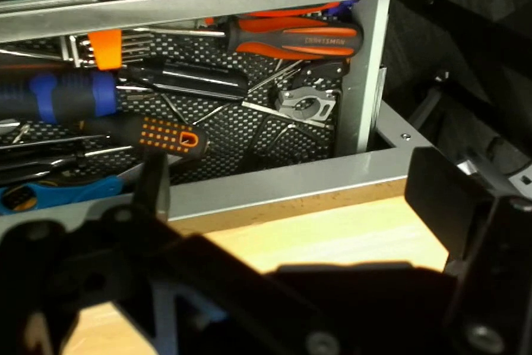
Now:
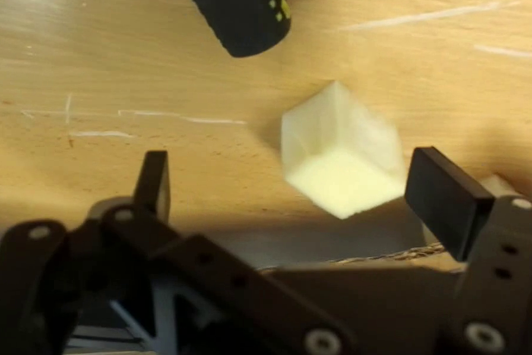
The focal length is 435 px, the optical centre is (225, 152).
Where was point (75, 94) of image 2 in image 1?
out of view
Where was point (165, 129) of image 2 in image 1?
out of view
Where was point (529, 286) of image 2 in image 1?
on the gripper
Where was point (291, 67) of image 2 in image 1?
out of view
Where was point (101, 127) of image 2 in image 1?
out of view
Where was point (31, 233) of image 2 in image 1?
on the gripper
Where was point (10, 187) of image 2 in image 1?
out of view
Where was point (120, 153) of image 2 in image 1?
out of view
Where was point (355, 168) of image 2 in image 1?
out of view
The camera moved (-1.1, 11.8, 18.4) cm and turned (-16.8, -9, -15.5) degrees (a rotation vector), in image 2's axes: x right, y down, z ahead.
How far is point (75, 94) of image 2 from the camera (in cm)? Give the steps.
Same point in image 1: out of view, so can't triangulate
Depth by eye ≈ 24.9 cm
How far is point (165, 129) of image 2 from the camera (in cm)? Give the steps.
Same point in image 1: out of view, so can't triangulate
Depth by eye ≈ 26.2 cm
